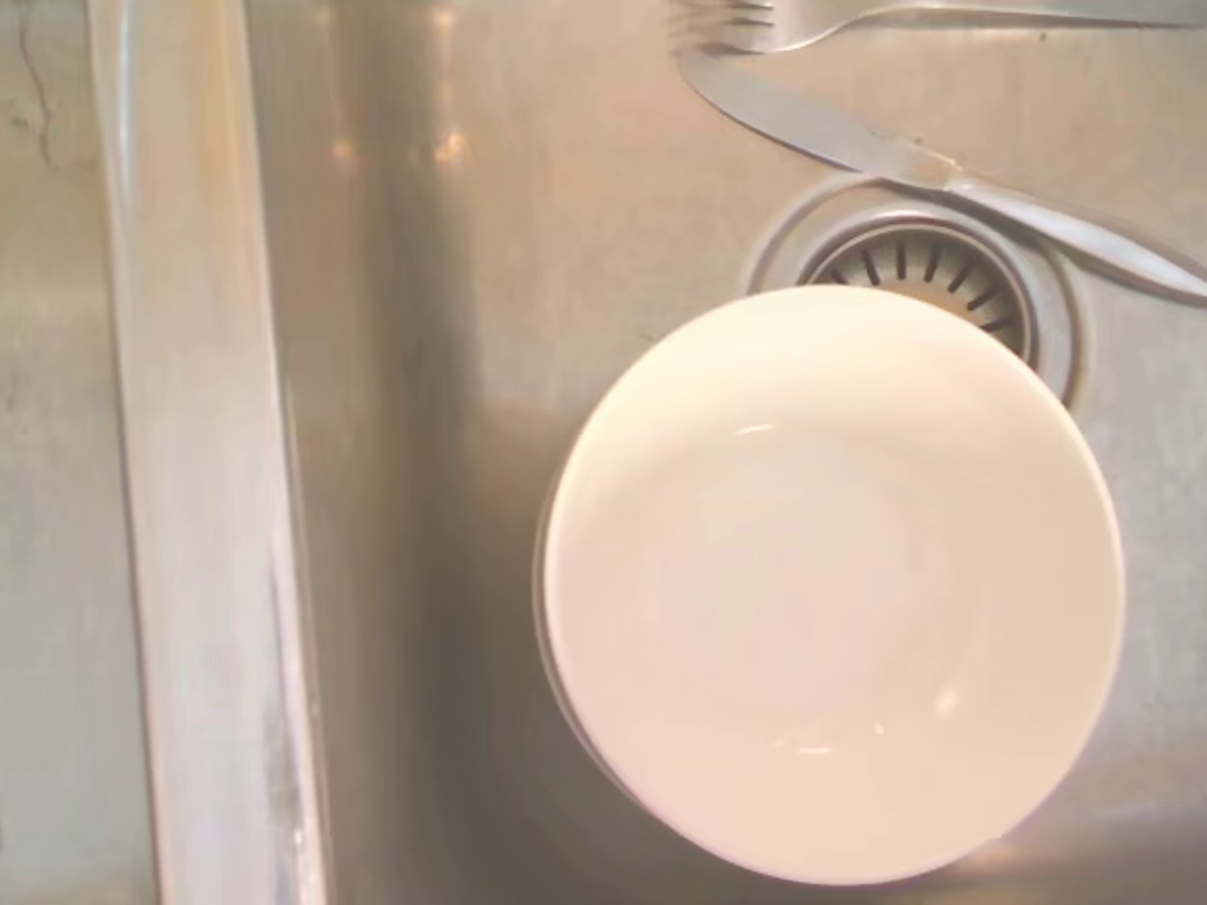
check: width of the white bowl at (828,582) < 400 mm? Yes.
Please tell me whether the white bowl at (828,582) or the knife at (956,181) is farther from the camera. knife
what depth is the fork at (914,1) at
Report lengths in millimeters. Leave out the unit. 455
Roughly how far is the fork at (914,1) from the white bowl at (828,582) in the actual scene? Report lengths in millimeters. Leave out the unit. 220
